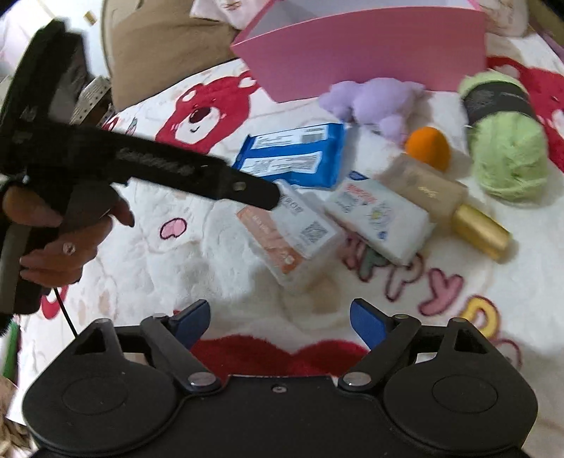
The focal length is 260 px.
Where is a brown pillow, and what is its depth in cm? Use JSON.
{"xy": [162, 45], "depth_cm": 48.4}
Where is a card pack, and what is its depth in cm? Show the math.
Pixel: (289, 236)
Opposite edges: (261, 258), (317, 212)
Span in pixels = sqrt((317 - 261)**2 + (258 - 212)**2) = 72 px
Real span ~ 5.5 cm
Depth = focal length * real span / span in pixels = 260 * 5.5 / 72 = 19.9 cm
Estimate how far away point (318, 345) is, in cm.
17.4
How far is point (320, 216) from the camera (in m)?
0.193
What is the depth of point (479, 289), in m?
0.139
